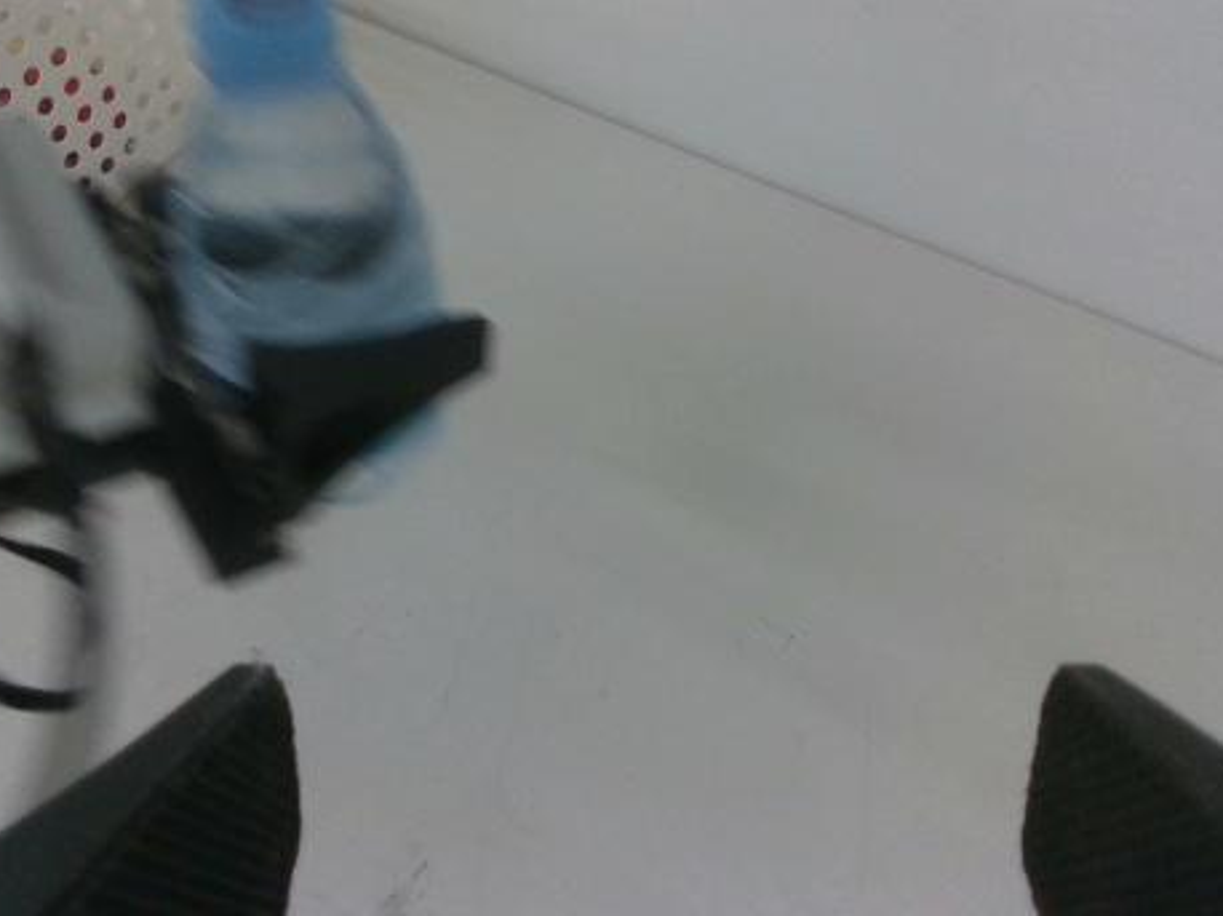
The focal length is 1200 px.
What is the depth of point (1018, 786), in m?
0.415
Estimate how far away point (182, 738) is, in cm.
9.9
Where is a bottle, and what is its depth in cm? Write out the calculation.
Location: (297, 222)
Edges: (170, 202), (383, 123)
Size in the image = sqrt((383 - 170)**2 + (202 - 123)**2) = 227 px
Real size ~ 5.7 cm
Depth = focal length * real size / size in the image = 1200 * 5.7 / 227 = 30.1 cm
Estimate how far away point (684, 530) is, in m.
0.478
